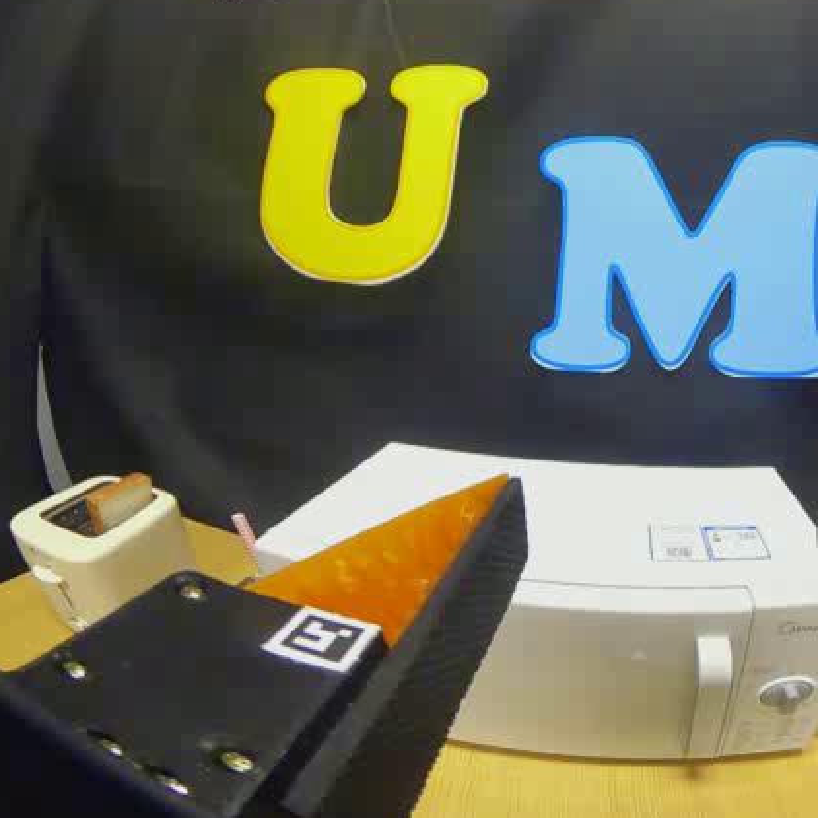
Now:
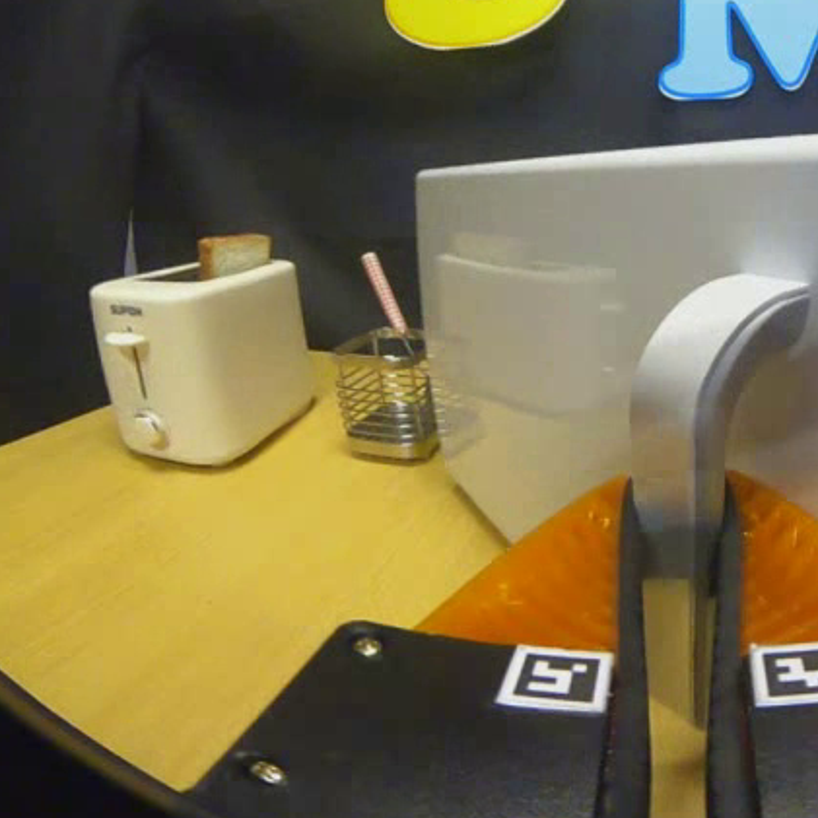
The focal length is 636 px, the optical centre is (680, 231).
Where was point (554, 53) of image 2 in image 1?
[429, 297]
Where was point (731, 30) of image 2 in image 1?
[612, 298]
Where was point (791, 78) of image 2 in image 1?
[671, 357]
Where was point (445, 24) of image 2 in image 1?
[318, 251]
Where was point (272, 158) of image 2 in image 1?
[162, 347]
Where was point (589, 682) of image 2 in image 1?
on the gripper
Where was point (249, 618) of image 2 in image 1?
out of view
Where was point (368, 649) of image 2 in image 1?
on the gripper
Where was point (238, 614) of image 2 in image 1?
out of view
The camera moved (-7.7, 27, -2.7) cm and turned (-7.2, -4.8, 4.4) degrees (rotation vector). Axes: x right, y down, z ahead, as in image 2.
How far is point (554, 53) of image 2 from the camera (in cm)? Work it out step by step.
Match in image 1: (429, 297)
Lens distortion: too large to triangulate
Depth ≈ 74.9 cm
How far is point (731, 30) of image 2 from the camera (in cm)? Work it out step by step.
Match in image 1: (612, 298)
Lens distortion: too large to triangulate
Depth ≈ 73.1 cm
